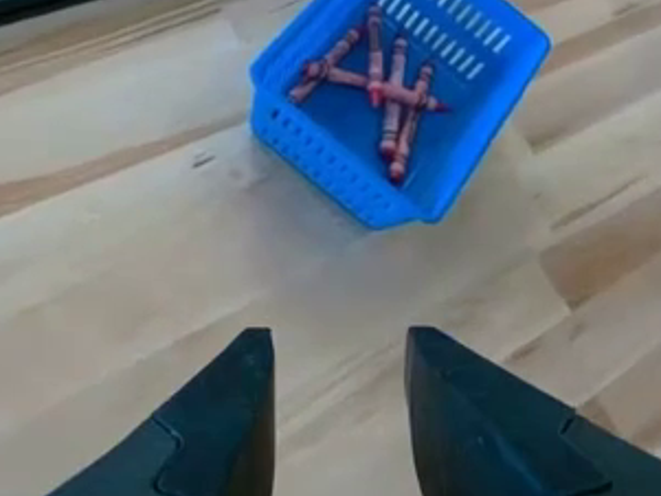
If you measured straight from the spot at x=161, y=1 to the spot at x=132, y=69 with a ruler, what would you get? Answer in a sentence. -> In the real scene, the spot at x=161, y=1 and the spot at x=132, y=69 are separated by 4.8cm, point to point.
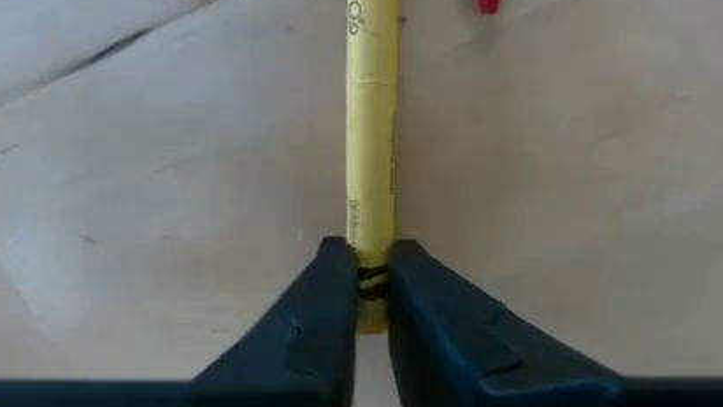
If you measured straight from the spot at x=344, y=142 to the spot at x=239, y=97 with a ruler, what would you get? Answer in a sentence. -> In the real scene, the spot at x=344, y=142 and the spot at x=239, y=97 are separated by 2.0cm, point to point.
